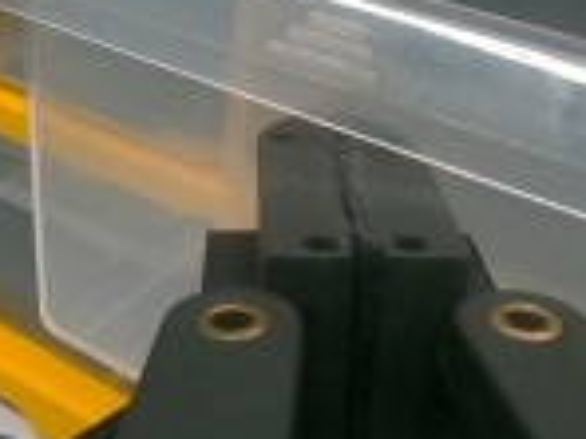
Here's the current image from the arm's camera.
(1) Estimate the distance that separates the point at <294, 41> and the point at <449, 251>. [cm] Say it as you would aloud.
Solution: Three centimetres.
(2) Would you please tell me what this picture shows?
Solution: It shows a close view of a dark gripper with two brass-coloured rings on it, in front of a see-through plastic container, with some yellow pieces in the background.
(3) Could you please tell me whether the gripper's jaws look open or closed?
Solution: Closed, or nearly so
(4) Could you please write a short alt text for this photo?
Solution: A dark gripper in front of a clear plastic container, with yellow parts behind.
